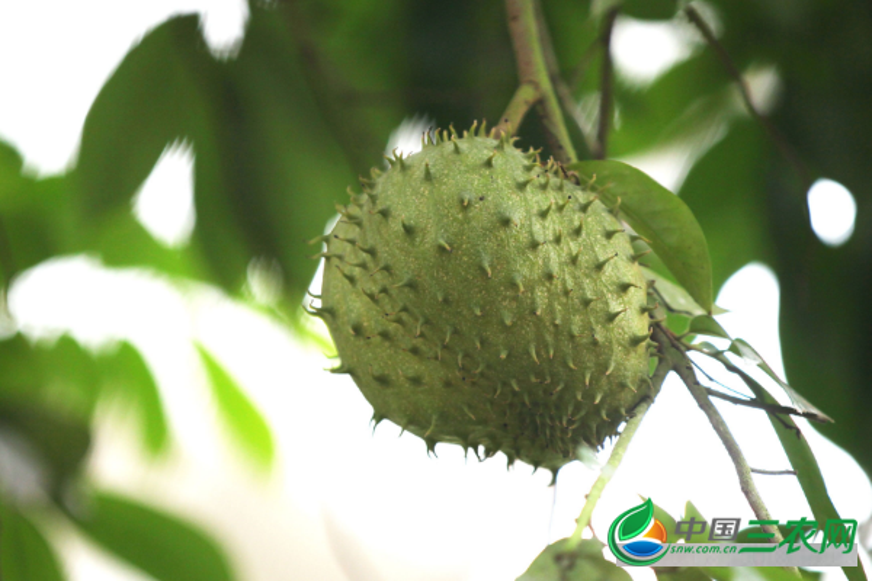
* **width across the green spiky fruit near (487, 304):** 124 mm
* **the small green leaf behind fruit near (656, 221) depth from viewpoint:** 423 mm
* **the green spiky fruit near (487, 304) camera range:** 381 mm
